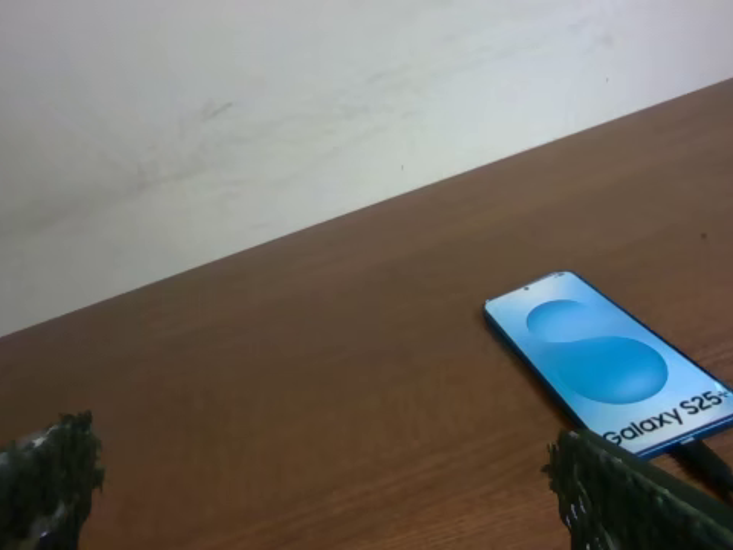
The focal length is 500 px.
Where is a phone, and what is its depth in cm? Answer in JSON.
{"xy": [636, 391], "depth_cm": 27.7}
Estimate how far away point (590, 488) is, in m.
0.085
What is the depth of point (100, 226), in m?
0.603
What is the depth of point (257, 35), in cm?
52.8
